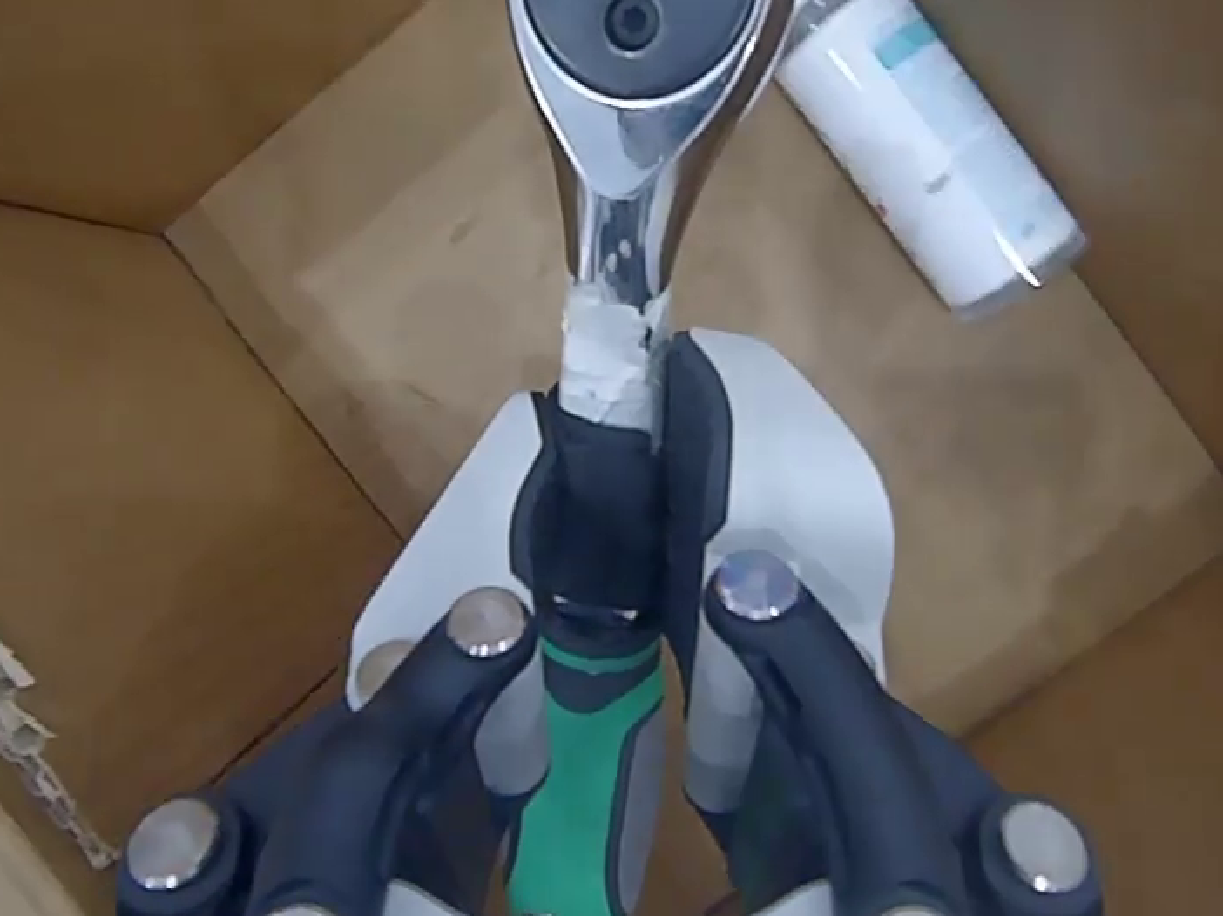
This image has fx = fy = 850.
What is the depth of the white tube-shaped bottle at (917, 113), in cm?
23.4
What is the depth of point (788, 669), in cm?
7.9
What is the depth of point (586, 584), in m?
0.120
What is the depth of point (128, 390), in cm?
21.0
